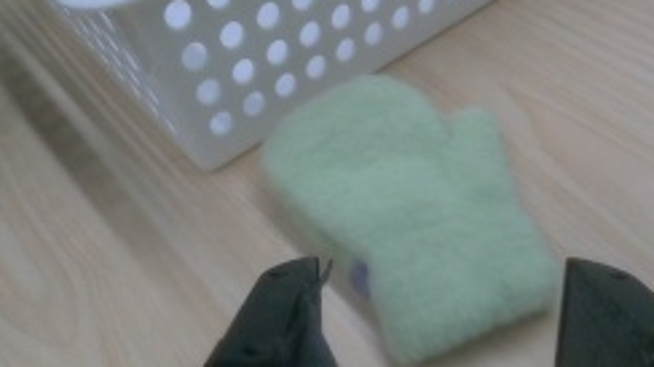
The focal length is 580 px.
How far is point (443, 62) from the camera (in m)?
0.264
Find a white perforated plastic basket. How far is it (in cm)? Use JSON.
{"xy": [229, 25], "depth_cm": 19.5}
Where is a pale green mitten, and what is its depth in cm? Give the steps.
Location: (389, 175)
Endpoints: (326, 248), (508, 168)
Apparent size = sqrt((508 - 326)**2 + (248 - 168)**2) = 199 px
Physical size ~ 7.3 cm
Distance = focal length * physical size / apparent size = 580 * 7.3 / 199 = 21.3 cm
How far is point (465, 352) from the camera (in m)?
0.189
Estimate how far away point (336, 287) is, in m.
0.206
